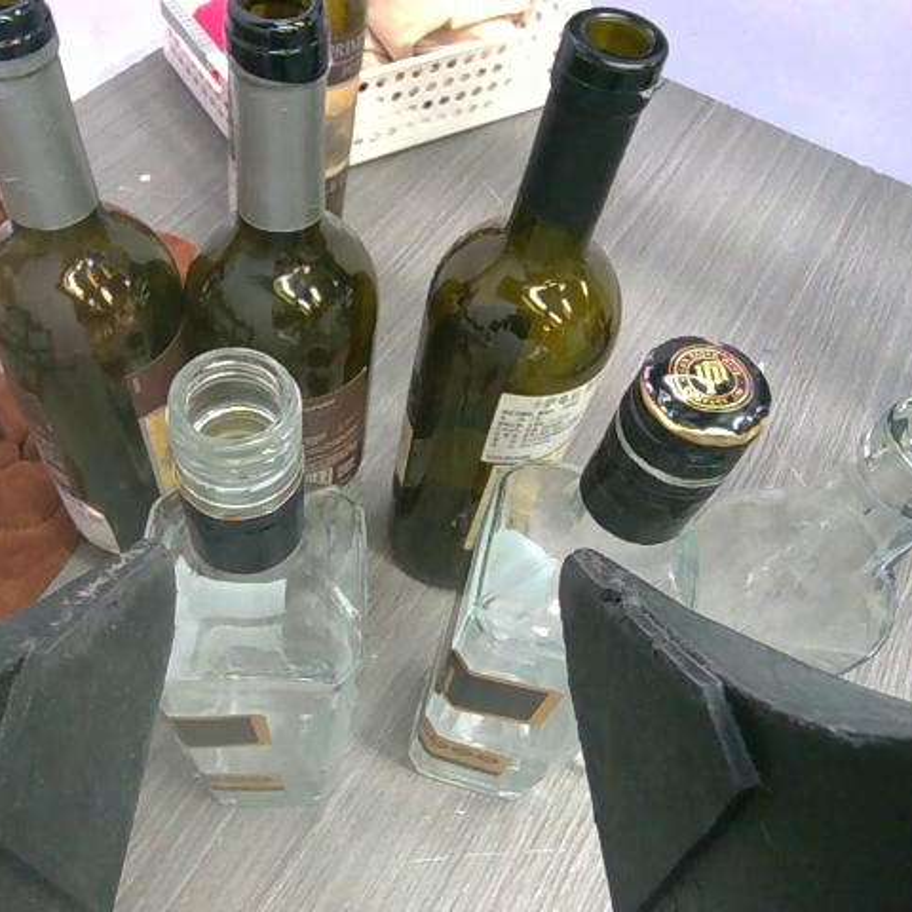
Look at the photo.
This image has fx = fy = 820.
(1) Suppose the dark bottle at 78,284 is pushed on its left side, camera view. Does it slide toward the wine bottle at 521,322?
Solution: Yes
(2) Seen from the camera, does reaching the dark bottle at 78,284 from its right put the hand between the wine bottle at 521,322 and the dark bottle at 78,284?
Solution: Yes
